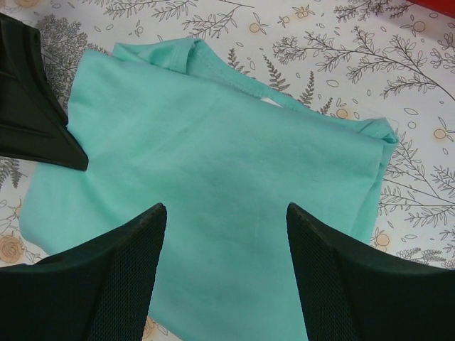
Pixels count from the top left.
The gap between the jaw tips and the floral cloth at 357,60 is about 179 mm.
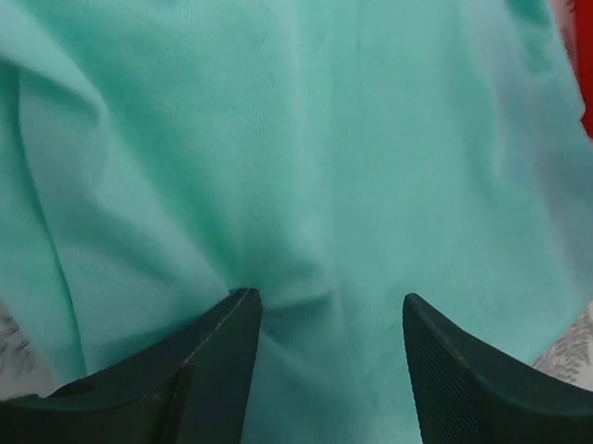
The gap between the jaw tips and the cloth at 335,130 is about 59 mm.
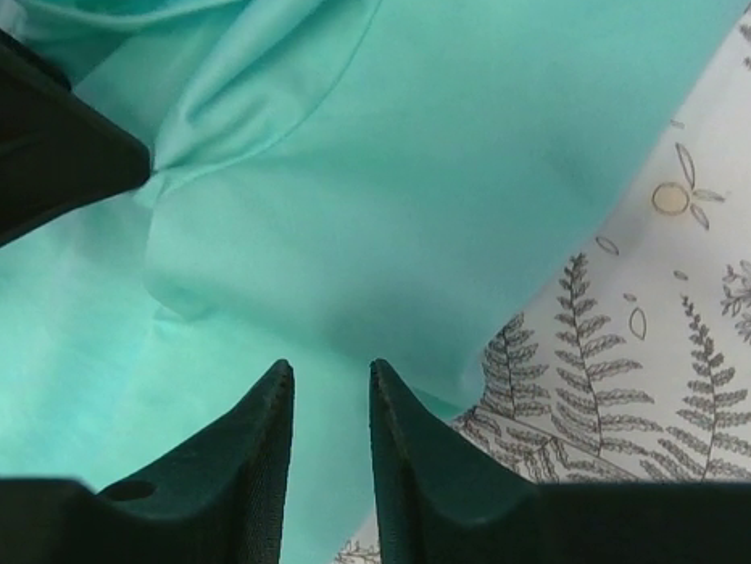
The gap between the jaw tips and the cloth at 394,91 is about 83 mm.
